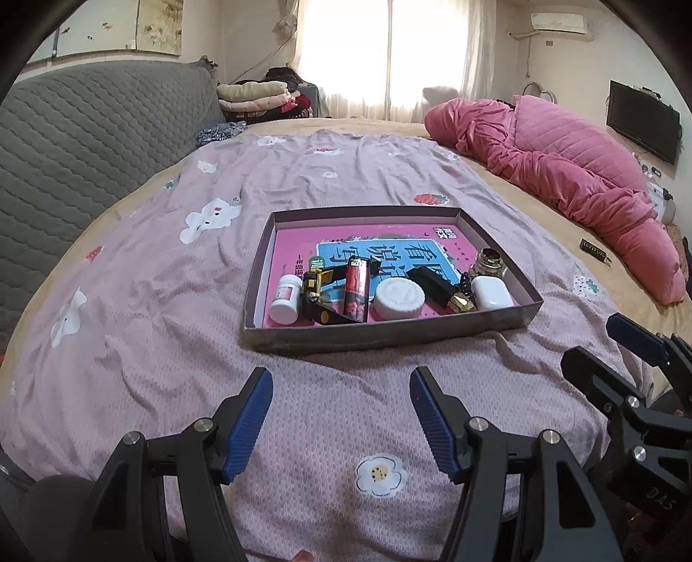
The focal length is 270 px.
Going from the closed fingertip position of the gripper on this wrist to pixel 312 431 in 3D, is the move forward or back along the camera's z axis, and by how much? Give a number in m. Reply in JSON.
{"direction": "forward", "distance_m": 0.049}

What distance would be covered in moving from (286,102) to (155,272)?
70.73 inches

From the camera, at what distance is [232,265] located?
31.4 centimetres

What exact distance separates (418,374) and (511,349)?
0.612 ft

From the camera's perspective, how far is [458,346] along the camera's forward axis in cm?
24.1

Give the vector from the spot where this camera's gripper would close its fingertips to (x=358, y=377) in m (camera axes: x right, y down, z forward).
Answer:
(0.013, 0.029, 0.090)

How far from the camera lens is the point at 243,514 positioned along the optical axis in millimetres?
131

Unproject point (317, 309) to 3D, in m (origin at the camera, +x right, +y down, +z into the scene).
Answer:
(-0.023, 0.006, 0.231)

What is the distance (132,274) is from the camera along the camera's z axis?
0.295m

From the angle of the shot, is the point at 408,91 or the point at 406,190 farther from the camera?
the point at 408,91

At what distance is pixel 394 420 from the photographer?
7.42 inches

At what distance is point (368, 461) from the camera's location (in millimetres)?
164

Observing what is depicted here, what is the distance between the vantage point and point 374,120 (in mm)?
1437

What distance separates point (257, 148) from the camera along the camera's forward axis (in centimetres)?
74.1

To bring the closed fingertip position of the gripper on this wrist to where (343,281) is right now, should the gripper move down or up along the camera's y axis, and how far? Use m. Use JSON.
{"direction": "up", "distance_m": 0.058}

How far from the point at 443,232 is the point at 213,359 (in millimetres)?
358

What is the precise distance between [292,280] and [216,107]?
1.803 meters

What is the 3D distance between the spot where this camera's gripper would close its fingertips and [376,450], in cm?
8.6

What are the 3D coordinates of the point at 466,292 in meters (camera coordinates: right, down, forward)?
(0.129, -0.010, 0.257)

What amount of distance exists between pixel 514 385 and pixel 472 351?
0.186 ft

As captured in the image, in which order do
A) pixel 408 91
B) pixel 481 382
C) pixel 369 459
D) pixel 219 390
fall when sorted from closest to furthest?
1. pixel 369 459
2. pixel 219 390
3. pixel 481 382
4. pixel 408 91

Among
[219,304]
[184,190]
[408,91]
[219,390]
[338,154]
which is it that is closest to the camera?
[219,390]

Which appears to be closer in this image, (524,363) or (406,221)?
(524,363)

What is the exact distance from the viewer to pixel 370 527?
129 millimetres

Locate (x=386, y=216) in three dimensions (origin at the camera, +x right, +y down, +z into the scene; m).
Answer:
(0.065, -0.133, 0.391)

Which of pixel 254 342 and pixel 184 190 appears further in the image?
pixel 184 190

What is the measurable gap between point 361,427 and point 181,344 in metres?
0.187
